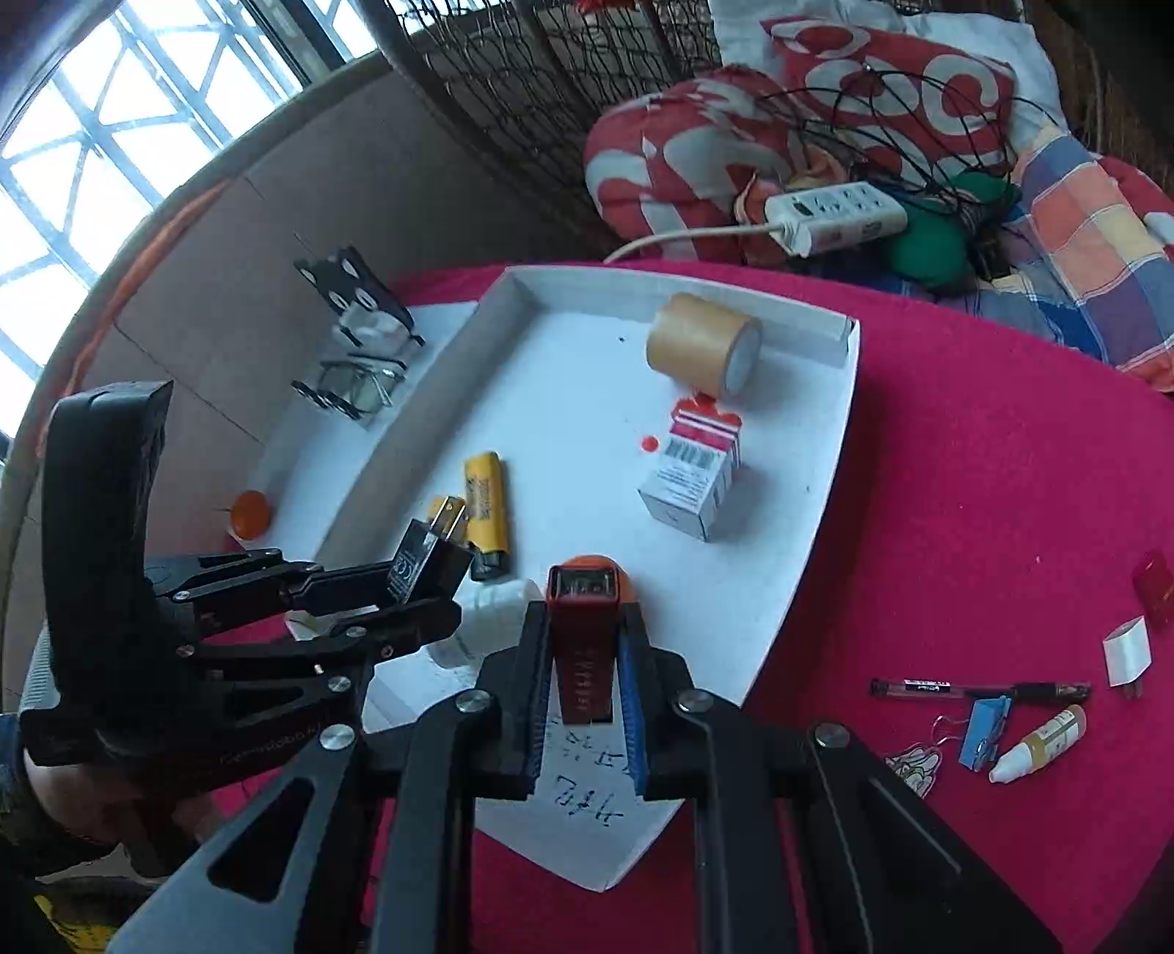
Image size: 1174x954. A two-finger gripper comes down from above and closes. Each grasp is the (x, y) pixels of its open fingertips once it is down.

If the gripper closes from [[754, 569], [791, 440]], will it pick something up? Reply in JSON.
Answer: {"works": false, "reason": "misses"}

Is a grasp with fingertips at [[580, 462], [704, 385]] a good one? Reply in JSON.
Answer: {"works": false, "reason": "misses"}

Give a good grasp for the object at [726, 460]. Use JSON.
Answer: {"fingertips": [[632, 535], [761, 441]]}

